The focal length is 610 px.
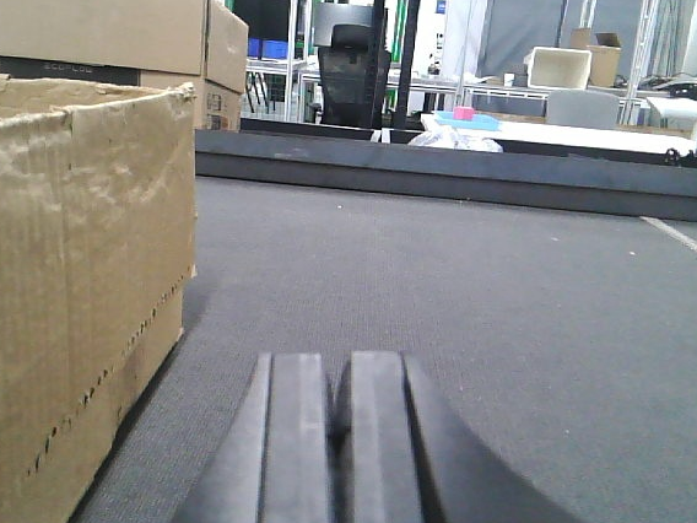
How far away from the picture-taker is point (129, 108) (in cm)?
32.3

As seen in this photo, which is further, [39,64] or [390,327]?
[39,64]

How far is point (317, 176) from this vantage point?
1.304m

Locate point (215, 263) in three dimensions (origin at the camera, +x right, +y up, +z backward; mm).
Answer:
(-143, -2, -650)

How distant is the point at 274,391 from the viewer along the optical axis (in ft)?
0.319

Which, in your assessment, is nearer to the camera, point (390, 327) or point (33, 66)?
point (390, 327)

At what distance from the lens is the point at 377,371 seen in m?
0.102

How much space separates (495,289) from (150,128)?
405mm

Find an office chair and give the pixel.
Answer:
(350,74)

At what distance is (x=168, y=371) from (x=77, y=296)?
201 mm

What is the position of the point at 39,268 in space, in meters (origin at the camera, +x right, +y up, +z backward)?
(-0.106, -0.002, -0.207)

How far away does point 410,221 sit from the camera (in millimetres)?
854

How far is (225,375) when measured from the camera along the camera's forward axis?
1.428ft

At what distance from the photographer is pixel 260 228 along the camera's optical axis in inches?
30.85

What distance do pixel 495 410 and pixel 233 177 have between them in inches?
39.68

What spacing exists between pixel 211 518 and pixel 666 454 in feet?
1.288

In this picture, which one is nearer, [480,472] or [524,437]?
[480,472]

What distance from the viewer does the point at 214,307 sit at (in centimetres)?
54.5
